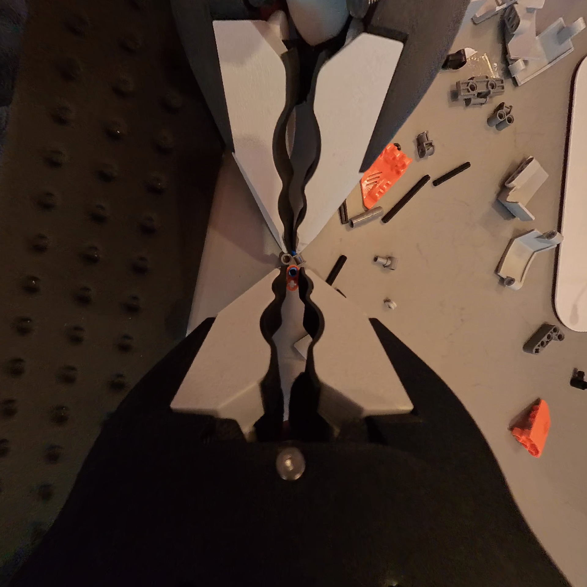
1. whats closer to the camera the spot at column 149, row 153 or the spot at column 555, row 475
spot at column 149, row 153
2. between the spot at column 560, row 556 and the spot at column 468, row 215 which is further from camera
spot at column 560, row 556
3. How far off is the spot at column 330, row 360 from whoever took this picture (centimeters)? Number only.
7.6
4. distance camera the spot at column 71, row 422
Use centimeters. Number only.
13.2
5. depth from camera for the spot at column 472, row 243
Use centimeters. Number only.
19.1
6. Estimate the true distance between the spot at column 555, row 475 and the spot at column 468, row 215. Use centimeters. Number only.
24.7
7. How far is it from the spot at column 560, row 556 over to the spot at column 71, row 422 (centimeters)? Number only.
41.7
